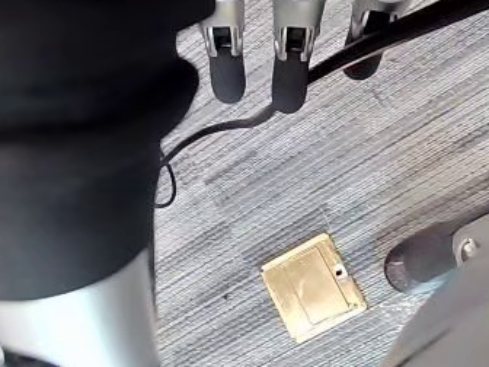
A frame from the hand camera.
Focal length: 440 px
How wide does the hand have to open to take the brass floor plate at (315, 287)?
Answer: It's about 11.1 cm across.
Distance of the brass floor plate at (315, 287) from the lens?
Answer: Close to 58.3 cm.
